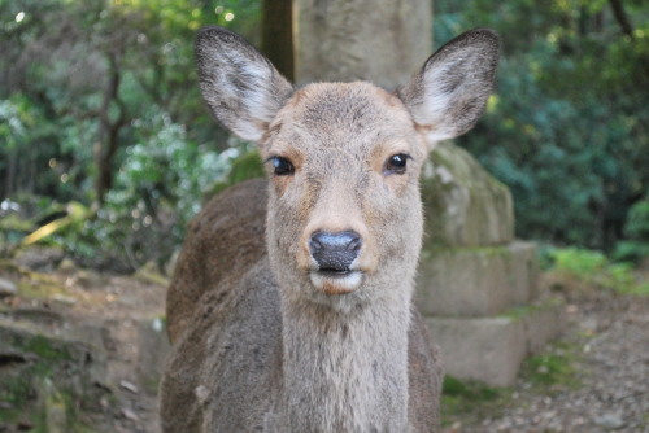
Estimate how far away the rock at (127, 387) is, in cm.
619.1
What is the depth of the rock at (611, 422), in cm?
537.5
